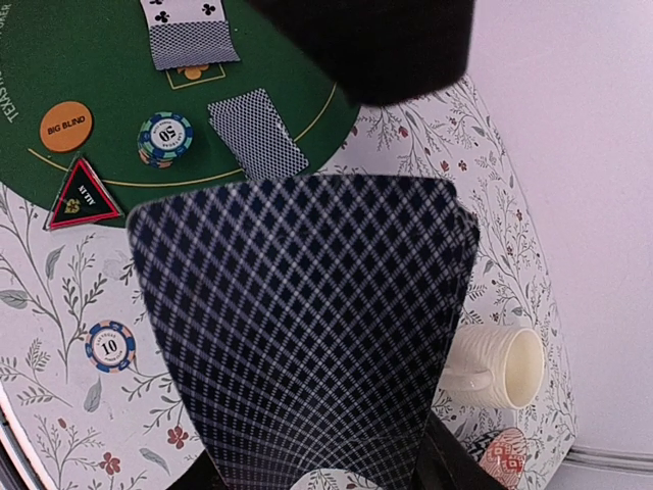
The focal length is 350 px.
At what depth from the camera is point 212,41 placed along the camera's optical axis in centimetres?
30.2

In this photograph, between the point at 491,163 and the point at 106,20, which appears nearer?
the point at 106,20

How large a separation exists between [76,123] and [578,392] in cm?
84.5

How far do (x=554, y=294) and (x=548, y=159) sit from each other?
23.4cm

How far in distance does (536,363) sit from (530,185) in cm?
30.2

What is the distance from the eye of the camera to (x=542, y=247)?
1.696 ft

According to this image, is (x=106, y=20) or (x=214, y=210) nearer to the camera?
(x=214, y=210)

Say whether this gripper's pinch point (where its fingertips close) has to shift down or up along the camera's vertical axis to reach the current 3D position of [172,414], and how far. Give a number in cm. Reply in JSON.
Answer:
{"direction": "down", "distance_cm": 8.2}

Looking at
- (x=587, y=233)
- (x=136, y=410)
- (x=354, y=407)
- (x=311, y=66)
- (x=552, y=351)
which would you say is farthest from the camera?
(x=552, y=351)

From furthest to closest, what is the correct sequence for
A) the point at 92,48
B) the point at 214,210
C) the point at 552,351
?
the point at 552,351
the point at 92,48
the point at 214,210

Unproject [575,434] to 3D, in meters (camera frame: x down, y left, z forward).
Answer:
(0.395, -0.510, 0.515)

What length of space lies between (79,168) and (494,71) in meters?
0.579

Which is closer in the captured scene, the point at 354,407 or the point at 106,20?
the point at 354,407

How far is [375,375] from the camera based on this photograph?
0.219 feet

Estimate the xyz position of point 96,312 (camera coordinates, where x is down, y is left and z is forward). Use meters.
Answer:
(0.053, 0.176, 0.219)

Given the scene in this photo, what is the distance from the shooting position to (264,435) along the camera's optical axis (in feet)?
0.211

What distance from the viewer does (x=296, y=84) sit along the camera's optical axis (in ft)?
1.120

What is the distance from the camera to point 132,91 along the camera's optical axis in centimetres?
25.7

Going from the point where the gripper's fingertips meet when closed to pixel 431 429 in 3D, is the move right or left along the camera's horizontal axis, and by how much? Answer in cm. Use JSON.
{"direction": "right", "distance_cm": 2.4}

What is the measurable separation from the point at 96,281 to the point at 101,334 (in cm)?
4.1

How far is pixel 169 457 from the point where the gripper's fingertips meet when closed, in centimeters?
21.6

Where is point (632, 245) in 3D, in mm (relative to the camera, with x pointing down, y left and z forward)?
(4, -453, 381)

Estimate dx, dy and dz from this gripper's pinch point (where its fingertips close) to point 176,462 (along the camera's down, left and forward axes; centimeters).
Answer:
(12.4, 12.4, 12.8)

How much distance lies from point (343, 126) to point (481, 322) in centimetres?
29.4

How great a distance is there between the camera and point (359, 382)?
67mm

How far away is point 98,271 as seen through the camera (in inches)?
8.89

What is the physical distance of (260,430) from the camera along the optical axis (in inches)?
2.50
